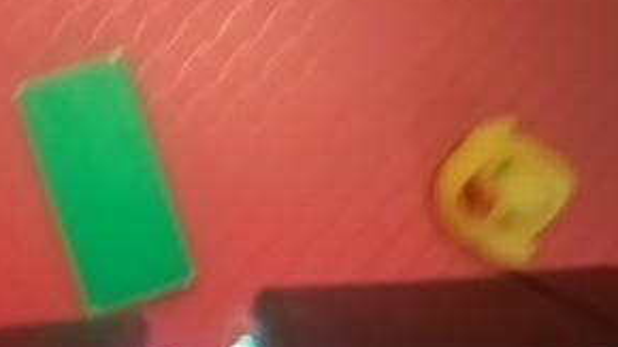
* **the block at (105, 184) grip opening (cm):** 3
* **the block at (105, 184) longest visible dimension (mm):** 63
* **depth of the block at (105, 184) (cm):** 18
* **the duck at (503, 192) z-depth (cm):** 19
